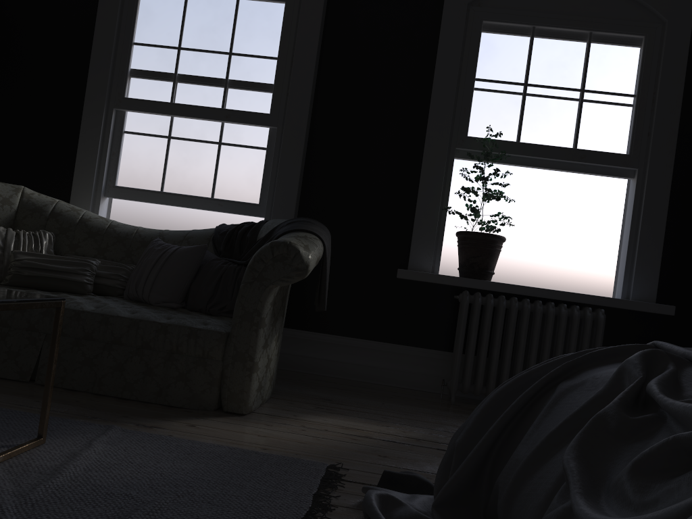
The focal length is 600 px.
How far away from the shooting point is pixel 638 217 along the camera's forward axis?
4.50 m

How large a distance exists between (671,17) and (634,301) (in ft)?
7.06

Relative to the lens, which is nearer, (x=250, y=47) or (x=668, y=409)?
(x=668, y=409)

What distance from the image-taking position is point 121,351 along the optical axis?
3212 millimetres

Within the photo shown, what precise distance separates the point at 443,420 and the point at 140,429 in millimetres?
1848

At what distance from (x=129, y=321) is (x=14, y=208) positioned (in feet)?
5.50

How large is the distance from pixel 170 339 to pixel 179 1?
3.09 m

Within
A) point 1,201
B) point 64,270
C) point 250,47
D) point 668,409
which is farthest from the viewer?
point 250,47

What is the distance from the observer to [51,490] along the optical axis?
6.12 ft

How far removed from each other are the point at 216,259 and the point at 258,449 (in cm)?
162

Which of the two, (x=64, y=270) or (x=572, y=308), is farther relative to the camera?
(x=572, y=308)

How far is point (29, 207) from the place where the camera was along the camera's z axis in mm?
4250

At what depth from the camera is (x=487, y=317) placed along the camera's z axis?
14.1 feet

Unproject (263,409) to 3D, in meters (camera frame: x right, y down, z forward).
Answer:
(-0.46, 0.77, 3.33)

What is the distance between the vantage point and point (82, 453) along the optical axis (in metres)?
2.20

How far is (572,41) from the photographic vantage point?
4585mm

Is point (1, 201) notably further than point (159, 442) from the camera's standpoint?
Yes

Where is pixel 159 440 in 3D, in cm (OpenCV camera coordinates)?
(-78, 71, 250)

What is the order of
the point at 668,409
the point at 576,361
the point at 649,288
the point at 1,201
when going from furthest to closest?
the point at 649,288 > the point at 1,201 > the point at 576,361 > the point at 668,409

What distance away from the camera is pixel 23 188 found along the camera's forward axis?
4331 millimetres

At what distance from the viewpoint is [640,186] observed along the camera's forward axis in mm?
4505

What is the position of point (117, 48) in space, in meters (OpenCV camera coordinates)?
(-1.86, -1.81, 4.88)

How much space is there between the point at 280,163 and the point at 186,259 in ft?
4.23
